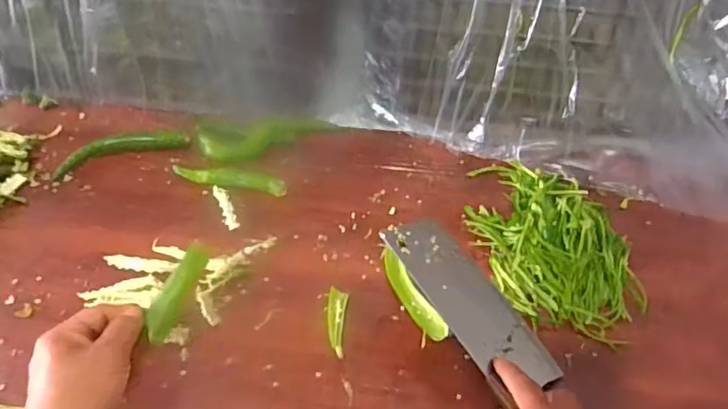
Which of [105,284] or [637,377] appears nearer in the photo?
[637,377]

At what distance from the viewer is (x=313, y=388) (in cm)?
46.4

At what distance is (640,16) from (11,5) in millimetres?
696

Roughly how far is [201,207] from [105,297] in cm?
13.2

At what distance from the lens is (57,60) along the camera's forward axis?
2.287ft

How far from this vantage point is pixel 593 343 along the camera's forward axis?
19.33 inches

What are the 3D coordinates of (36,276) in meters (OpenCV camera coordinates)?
(-0.308, 0.067, 0.542)

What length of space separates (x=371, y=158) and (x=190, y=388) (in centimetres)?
32.5

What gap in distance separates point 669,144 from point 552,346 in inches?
10.79

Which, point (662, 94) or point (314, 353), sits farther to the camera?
point (662, 94)

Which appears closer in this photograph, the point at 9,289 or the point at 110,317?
the point at 110,317

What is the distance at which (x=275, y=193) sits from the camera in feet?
2.003

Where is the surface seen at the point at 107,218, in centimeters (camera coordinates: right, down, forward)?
(-26.9, 1.4, 59.7)

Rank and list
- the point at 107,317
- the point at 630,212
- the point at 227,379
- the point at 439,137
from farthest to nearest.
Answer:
the point at 439,137 > the point at 630,212 > the point at 227,379 > the point at 107,317

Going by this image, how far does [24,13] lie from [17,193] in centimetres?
21.0

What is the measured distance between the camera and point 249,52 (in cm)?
63.8

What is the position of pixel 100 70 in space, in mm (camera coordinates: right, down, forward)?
(-323, -166, 690)

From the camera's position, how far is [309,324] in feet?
1.643

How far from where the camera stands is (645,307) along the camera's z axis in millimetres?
512

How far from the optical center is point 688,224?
0.583 m

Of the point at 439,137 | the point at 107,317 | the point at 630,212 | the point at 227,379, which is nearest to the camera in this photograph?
the point at 107,317

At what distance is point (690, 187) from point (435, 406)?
388mm

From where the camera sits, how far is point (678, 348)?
48.9cm
